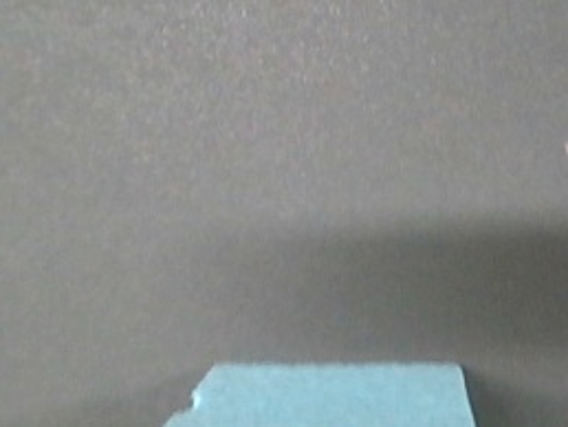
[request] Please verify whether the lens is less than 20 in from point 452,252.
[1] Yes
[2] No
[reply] 1
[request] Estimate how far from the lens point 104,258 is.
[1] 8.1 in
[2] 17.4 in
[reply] 1
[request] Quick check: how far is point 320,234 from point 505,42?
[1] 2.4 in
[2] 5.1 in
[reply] 1
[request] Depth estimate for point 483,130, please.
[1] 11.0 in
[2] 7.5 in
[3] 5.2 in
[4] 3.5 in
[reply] 2
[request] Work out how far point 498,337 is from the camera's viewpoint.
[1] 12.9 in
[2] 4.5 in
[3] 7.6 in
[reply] 3
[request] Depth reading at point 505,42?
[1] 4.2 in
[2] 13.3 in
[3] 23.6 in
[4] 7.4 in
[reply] 4
